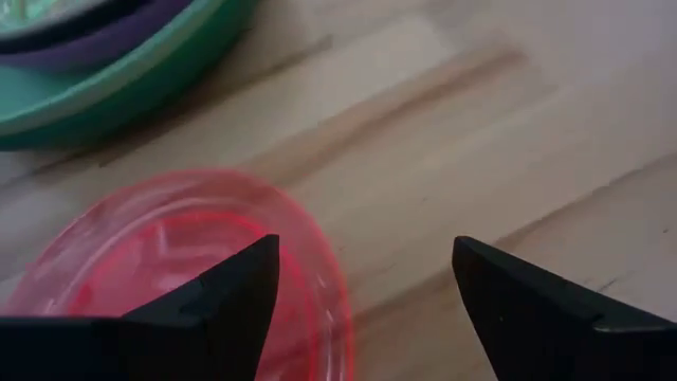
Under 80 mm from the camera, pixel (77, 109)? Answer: no
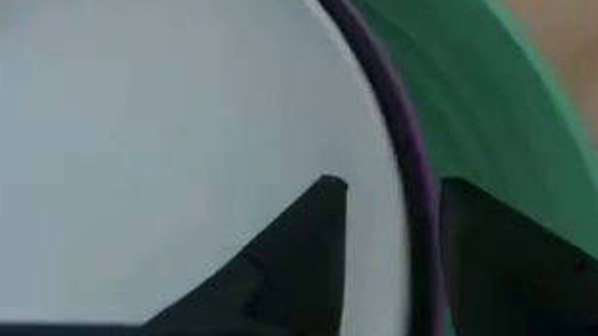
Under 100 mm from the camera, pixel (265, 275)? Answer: yes
